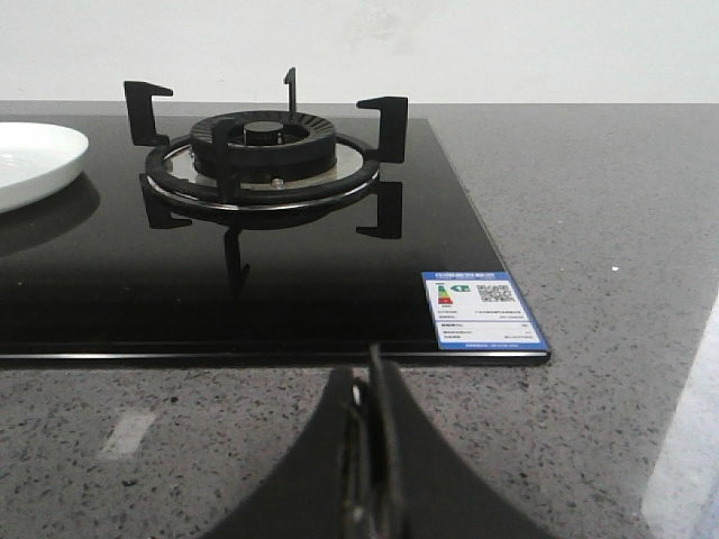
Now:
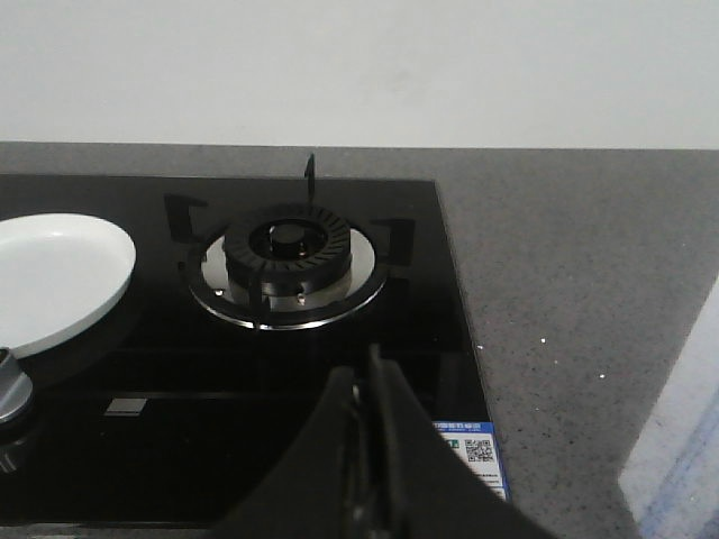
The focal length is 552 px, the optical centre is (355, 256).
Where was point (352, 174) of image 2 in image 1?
[338, 118]
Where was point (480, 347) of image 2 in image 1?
[488, 227]
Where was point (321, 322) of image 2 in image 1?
[302, 204]
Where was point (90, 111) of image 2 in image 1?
[60, 64]
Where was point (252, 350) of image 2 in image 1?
[217, 225]
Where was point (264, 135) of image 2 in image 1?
[245, 91]
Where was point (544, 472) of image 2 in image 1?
[579, 318]
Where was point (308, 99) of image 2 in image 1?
[291, 49]
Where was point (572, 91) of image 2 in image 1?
[567, 39]
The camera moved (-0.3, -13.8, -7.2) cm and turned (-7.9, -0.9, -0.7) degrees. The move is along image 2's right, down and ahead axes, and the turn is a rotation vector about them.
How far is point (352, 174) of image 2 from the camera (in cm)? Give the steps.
In image 1: (338, 118)
Lens distortion: small
Without the rotation = (338, 118) rotated by (7.9, 0.9, 0.7) degrees = (348, 34)
Parallax in y = 34 − 174 = -140 px
Pixels from centre = 34 − 256 = -222 px
Depth = (focal length × move down − pixels from centre × move ahead) ÷ parallax = (552 × (-13.8) − (-222) × (-7.2)) ÷ (-140) = (-7617.6 − 1598.4) ÷ (-140) = -9216 ÷ (-140) = 65.8 cm
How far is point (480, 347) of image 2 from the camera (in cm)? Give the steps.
In image 1: (488, 227)
Lens distortion: small
Without the rotation = (488, 227) rotated by (7.9, 0.9, 0.7) degrees = (500, 151)
Parallax in y = 151 − 347 = -196 px
Pixels from centre = 151 − 256 = -105 px
Depth = (focal length × move down − pixels from centre × move ahead) ÷ parallax = (552 × (-13.8) − (-105) × (-7.2)) ÷ (-196) = (-7617.6 − 756) ÷ (-196) = -8373.6 ÷ (-196) = 42.7 cm
